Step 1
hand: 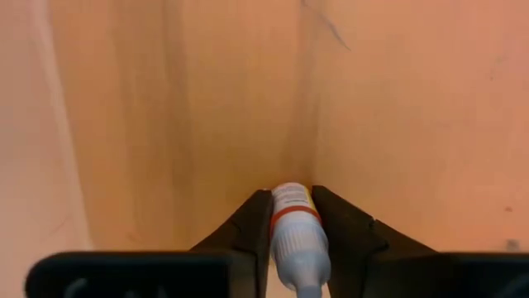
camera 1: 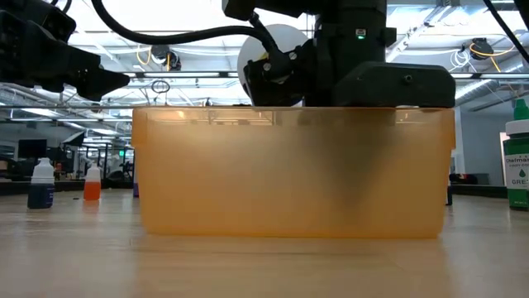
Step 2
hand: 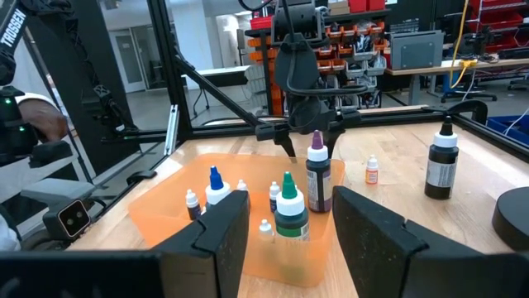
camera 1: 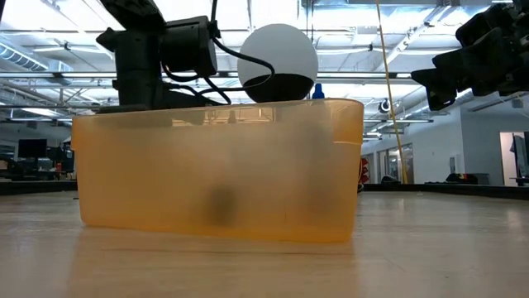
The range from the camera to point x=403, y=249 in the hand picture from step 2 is 6.0 centimetres.
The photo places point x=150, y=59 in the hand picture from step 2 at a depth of 388.9 centimetres.
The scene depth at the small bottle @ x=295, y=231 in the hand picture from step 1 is 7.8 centimetres.
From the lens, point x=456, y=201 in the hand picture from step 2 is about 38.1 centimetres away.
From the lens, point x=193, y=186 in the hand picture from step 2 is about 42.6 centimetres away.
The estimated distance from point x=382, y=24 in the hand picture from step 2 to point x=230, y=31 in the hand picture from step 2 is 255.5 centimetres.
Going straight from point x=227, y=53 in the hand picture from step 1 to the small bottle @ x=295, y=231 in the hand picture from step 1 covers 5.9 centimetres.
